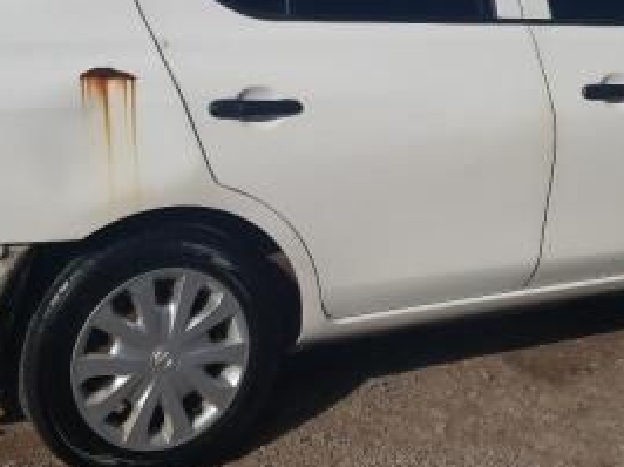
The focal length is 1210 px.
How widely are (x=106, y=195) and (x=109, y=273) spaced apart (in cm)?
20

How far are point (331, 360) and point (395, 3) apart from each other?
4.36 ft

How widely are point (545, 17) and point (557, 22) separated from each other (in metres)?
0.04

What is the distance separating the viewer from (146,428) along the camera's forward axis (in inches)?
129

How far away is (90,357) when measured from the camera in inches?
124

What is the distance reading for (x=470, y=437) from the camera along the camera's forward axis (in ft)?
11.9

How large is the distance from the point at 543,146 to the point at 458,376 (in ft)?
2.88

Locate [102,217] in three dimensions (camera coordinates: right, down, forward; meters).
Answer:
(-0.53, -0.04, 3.05)

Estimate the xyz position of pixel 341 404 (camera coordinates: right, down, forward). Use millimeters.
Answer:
(91, 530, 3824)

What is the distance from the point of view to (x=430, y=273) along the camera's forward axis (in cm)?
355

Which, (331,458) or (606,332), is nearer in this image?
(331,458)

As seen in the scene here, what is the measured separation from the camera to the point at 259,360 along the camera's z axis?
338 centimetres

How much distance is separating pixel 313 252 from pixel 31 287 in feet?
2.53

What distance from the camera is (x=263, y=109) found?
318 centimetres

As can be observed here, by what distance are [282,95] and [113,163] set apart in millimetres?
488

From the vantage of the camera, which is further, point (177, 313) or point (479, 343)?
point (479, 343)

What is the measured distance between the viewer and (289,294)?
135 inches

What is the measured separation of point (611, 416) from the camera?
3.76 m

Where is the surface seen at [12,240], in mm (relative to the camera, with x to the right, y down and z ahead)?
(-729, 16, 2967)

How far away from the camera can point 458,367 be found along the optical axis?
162 inches
